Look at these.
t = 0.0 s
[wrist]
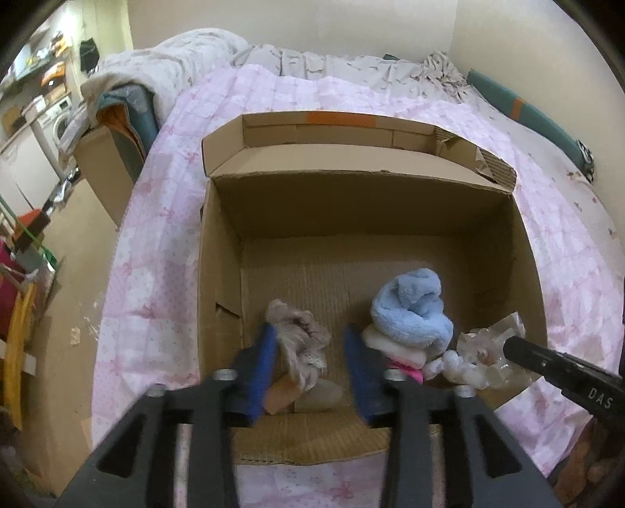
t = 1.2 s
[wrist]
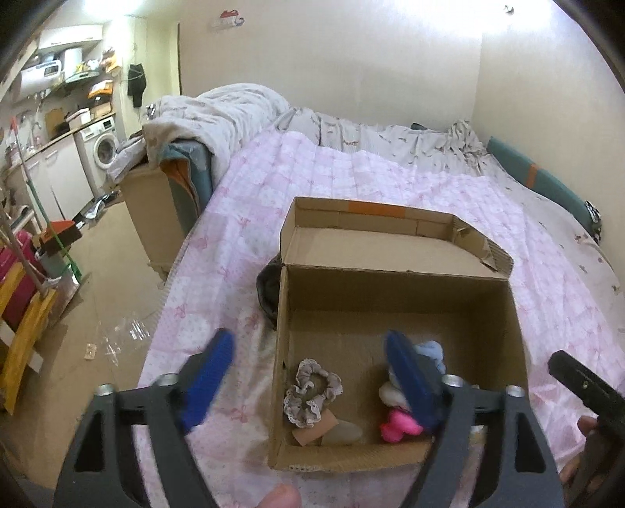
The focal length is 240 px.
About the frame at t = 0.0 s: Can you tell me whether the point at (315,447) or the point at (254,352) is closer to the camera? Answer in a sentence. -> Weighing the point at (315,447) against the point at (254,352) for camera distance, the nearer is the point at (254,352).
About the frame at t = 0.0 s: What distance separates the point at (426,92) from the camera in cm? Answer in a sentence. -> The camera is separated from the point at (426,92) by 80.9 cm.
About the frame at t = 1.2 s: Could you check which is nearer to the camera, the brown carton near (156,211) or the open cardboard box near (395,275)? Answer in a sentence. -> Checking the brown carton near (156,211) against the open cardboard box near (395,275), the one with less depth is the open cardboard box.
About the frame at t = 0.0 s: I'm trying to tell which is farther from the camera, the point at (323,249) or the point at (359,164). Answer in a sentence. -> Of the point at (323,249) and the point at (359,164), the one sitting further away is the point at (323,249).
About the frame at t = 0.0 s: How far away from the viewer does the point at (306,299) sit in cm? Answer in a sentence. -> Relative to the camera, the point at (306,299) sits at a depth of 23.3 cm.
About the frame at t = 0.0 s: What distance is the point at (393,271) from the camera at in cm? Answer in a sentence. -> By my estimate, the point at (393,271) is 24.8 cm from the camera.
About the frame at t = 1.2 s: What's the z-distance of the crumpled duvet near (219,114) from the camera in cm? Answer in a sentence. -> The range from the camera to the crumpled duvet near (219,114) is 54.3 cm.
